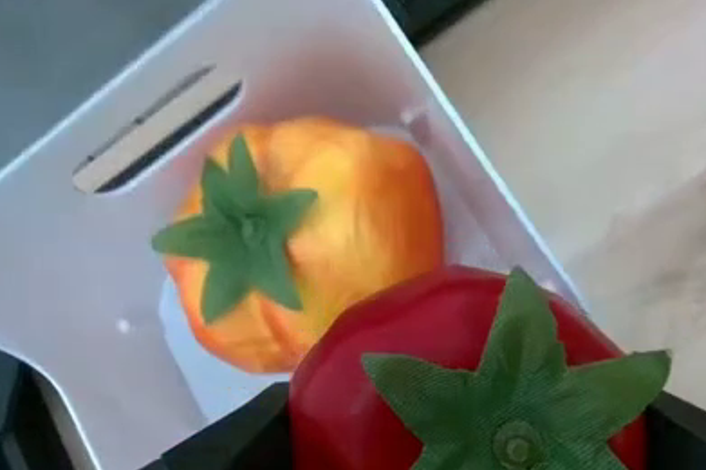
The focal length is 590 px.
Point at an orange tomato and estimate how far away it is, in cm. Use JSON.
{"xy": [295, 237], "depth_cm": 14.3}
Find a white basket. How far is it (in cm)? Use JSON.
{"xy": [26, 235], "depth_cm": 15.9}
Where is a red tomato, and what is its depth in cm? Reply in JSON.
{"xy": [468, 443], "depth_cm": 7.9}
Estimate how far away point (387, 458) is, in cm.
8.1
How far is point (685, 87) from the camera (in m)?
0.192
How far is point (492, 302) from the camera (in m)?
0.087
